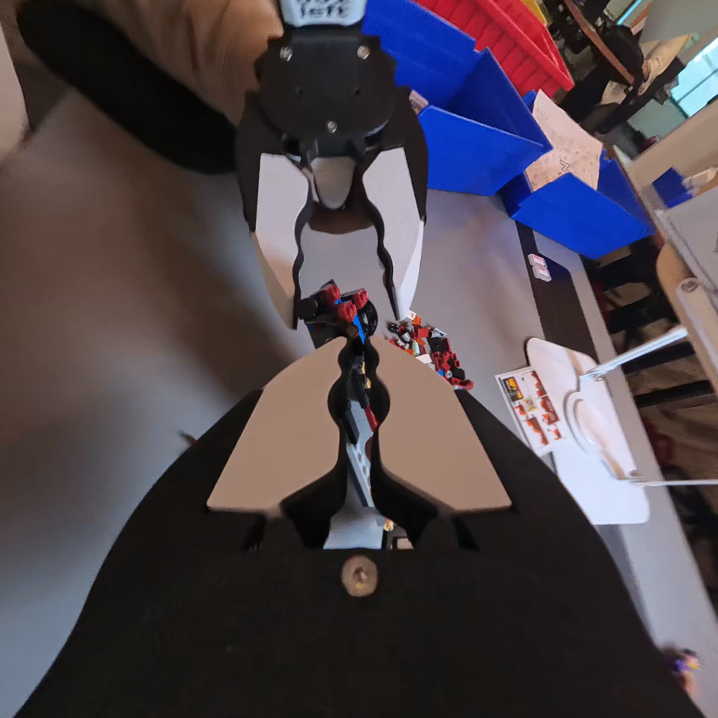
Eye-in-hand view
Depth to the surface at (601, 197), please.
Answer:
19.4 inches.
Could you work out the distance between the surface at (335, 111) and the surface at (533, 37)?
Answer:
37.0 inches.
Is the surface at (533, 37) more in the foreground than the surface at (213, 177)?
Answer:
No.
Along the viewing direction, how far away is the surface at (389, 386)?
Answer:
3.8 inches.
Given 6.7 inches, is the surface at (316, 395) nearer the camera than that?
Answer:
Yes.
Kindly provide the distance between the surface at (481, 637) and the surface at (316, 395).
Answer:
2.6 inches.
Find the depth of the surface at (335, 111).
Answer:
6.4 inches.
